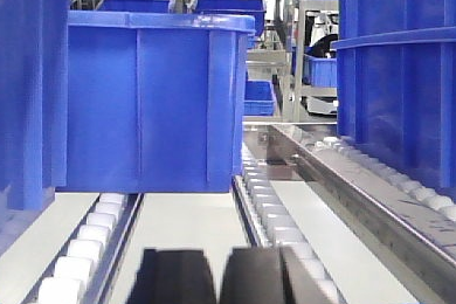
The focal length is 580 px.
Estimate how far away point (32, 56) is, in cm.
35.8
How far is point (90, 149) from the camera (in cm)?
55.2
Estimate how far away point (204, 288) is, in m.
0.100
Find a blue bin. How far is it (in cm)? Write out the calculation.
Position in the image: (157, 80)
Edge pixels: (156, 191), (161, 14)
Size in pixels = sqrt((161 - 156)**2 + (191 - 14)**2) = 177 px
Real size ~ 17.0 cm
Depth = focal length * real size / size in pixels = 580 * 17.0 / 177 = 55.7 cm
